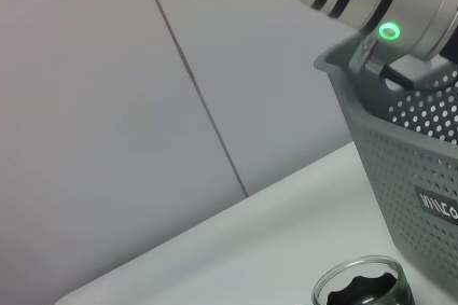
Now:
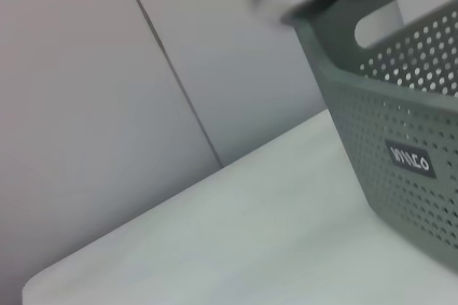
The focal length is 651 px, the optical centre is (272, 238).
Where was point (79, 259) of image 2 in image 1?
[104, 283]
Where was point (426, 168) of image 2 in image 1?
[455, 217]
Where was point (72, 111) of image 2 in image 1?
[104, 140]
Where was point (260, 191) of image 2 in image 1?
[284, 223]
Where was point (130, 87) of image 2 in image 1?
[161, 118]
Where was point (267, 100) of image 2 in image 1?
[293, 133]
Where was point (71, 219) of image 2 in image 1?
[98, 244]
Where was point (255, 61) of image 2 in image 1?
[283, 95]
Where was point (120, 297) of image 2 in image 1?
out of view
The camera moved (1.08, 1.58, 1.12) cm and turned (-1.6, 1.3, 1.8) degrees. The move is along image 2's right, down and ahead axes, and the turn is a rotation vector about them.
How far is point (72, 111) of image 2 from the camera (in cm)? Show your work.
In image 1: (104, 140)
Lens distortion: small
Corrected for the turn = (104, 140) rotated by (1.6, -1.3, -1.8) degrees = (84, 126)
Parallax in y = 126 − 111 = 15 px
Pixels from centre = 126 − 238 = -112 px
Depth = (focal length × move down − pixels from centre × move ahead) ÷ parallax = (651 × 1.58 − (-112) × 1.12) ÷ 15 = (1028.58 − (-125.44)) ÷ 15 = 1154.02 ÷ 15 = 76.9 cm
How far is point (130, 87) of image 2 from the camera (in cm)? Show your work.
In image 1: (161, 118)
Lens distortion: small
Corrected for the turn = (161, 118) rotated by (1.6, -1.3, -1.8) degrees = (141, 102)
Parallax in y = 102 − 87 = 15 px
Pixels from centre = 102 − 238 = -136 px
Depth = (focal length × move down − pixels from centre × move ahead) ÷ parallax = (651 × 1.58 − (-136) × 1.12) ÷ 15 = (1028.58 − (-152.32)) ÷ 15 = 1180.9 ÷ 15 = 78.7 cm
